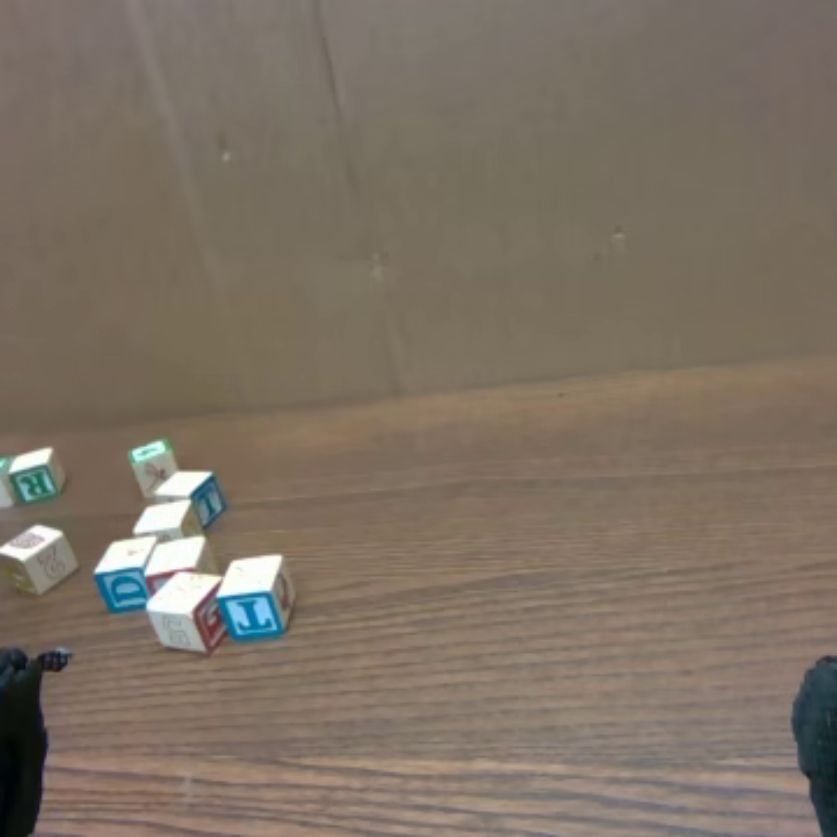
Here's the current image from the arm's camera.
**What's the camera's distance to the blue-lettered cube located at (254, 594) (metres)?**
Roughly 0.385 metres

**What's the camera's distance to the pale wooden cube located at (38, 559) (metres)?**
Roughly 0.467 metres

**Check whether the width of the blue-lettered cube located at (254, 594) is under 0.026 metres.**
No

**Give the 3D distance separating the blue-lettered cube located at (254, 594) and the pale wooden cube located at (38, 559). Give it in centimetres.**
Roughly 17.6 centimetres

